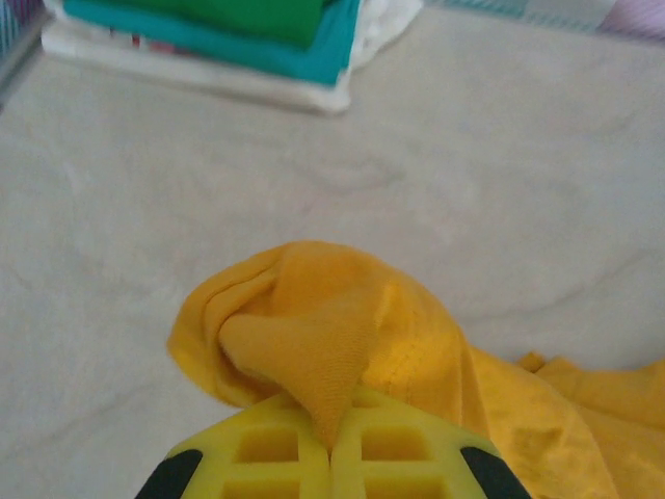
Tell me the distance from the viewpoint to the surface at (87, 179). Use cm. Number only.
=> 29.9
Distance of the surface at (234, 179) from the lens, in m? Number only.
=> 0.310
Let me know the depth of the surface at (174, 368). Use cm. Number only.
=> 24.4
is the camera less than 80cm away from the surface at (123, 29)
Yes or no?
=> Yes
